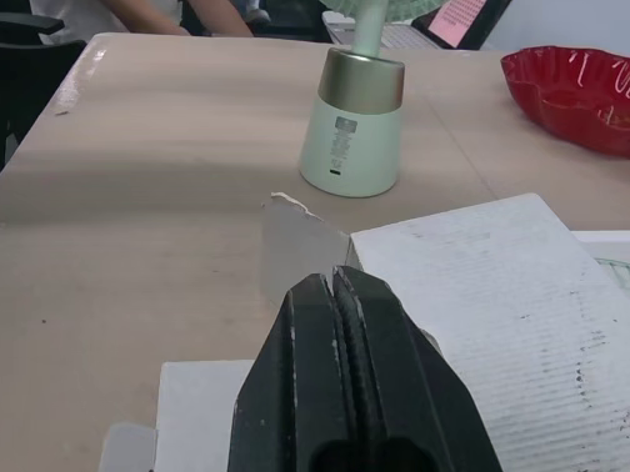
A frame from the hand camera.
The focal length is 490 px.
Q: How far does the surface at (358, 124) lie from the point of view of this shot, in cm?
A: 35.2cm
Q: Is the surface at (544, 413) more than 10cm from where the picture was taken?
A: yes
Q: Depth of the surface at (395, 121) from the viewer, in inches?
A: 14.4in
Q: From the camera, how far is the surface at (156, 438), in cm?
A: 21.9cm
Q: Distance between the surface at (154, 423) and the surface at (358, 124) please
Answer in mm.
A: 235mm
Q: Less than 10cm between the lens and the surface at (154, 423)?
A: no
